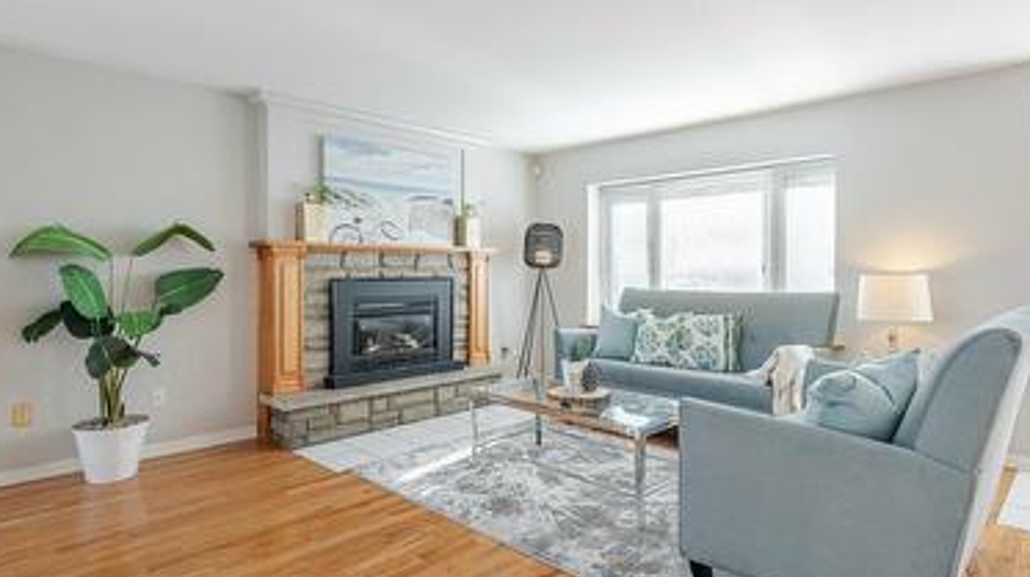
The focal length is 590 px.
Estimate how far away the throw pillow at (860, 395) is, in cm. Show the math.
Opposite edges: (804, 390), (916, 390)
Actual span ≈ 34.3 cm
Span in the image = 916 − 804 = 112 px
Depth = focal length × actual span ÷ span in the image = 590 × 34.3 ÷ 112 = 180.7 cm
